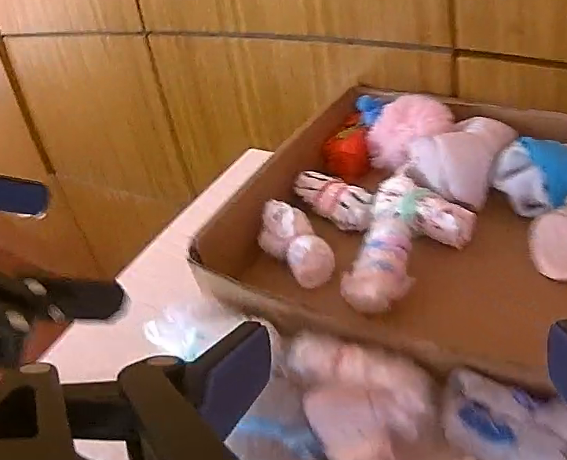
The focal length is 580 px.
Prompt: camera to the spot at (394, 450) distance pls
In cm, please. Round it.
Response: 24 centimeters.

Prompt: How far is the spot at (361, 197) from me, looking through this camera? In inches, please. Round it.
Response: 15 inches.

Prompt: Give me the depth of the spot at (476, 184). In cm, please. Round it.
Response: 37 centimeters.

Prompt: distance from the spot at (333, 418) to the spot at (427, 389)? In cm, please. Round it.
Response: 5 centimeters.

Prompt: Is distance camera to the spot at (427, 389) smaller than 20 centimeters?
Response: No.

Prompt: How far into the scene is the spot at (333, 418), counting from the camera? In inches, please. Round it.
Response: 10 inches.

